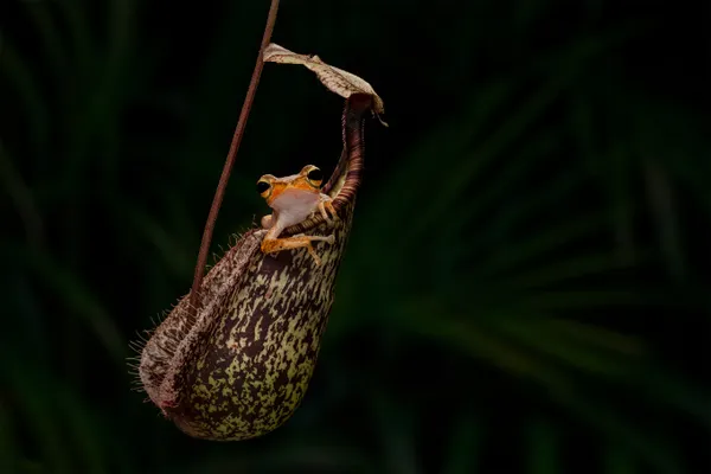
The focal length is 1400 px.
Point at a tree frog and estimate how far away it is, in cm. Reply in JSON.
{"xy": [294, 209], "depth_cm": 38.0}
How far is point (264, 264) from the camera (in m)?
0.389
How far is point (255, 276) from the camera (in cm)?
38.9
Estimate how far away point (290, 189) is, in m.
0.378
